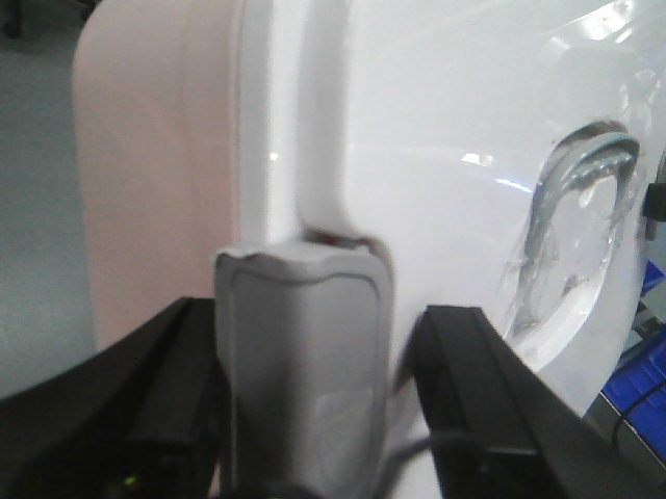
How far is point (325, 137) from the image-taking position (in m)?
0.096

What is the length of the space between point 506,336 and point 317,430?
0.122m

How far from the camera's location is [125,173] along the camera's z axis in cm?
13.1

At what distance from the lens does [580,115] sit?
0.556 feet

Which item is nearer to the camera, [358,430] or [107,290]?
[358,430]

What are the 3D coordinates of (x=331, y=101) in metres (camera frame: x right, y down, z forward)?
(0.002, -0.023, 0.094)

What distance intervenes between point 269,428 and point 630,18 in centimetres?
17.8

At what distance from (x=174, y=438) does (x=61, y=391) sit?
1.7 cm

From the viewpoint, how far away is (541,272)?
0.193 metres

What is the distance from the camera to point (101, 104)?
0.427 feet

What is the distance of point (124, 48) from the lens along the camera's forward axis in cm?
12.0

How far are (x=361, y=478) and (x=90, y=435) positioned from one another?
0.061m

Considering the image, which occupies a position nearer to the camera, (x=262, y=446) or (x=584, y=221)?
(x=262, y=446)

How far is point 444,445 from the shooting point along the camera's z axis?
0.267 ft

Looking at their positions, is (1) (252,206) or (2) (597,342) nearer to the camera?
(1) (252,206)

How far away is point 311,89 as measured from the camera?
0.095 meters

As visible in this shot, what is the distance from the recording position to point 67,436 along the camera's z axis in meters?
0.062

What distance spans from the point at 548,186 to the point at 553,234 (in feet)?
0.086

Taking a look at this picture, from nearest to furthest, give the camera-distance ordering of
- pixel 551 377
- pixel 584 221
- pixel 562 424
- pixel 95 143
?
1. pixel 562 424
2. pixel 95 143
3. pixel 584 221
4. pixel 551 377

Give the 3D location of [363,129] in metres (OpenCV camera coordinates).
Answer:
(0.008, -0.019, 0.099)

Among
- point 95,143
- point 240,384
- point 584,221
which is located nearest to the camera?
point 240,384

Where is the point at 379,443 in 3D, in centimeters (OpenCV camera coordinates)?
(1.2, 4.5, 10.7)
